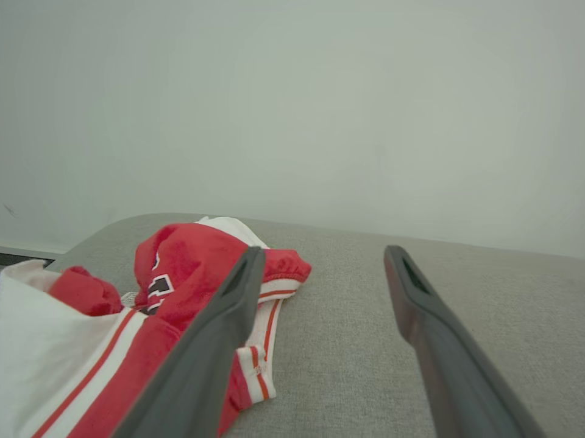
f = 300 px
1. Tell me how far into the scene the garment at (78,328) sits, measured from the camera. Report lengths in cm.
15 cm
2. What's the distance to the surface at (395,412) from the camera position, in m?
0.18 m
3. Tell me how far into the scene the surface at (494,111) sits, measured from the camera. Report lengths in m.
0.58 m
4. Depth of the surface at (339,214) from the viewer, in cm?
69 cm
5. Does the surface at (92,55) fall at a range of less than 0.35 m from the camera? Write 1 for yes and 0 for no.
0
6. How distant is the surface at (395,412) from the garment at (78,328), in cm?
19 cm
